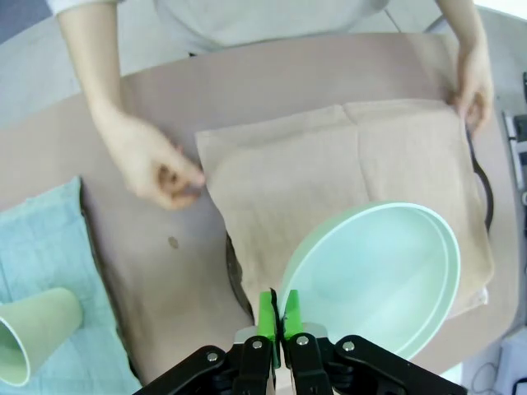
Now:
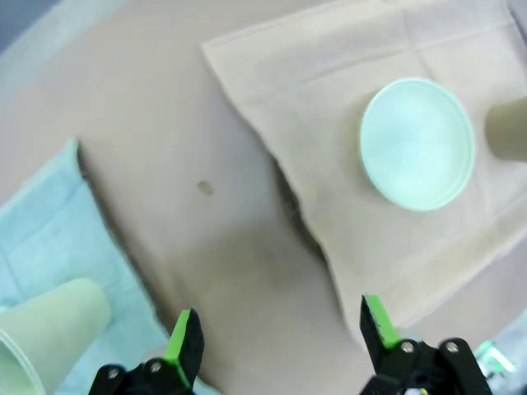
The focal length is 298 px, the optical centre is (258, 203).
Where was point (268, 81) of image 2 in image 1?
[237, 173]
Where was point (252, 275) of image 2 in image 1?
[194, 316]
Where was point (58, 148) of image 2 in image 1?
[65, 181]
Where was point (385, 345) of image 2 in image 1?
on the gripper
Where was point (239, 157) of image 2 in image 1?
[202, 227]
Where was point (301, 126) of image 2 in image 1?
[254, 215]
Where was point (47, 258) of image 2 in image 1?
[38, 266]
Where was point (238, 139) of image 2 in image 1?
[205, 213]
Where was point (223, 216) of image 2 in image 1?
[182, 268]
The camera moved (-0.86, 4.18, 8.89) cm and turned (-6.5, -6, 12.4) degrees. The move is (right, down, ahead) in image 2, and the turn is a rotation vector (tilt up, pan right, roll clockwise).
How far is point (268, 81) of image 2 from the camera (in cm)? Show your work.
Match in image 1: (237, 173)
Lens distortion: too large to triangulate
Estimated depth ≈ 26.9 cm
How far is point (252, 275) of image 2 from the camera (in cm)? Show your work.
Match in image 1: (194, 316)
Lens distortion: too large to triangulate
Estimated depth ≈ 29.5 cm
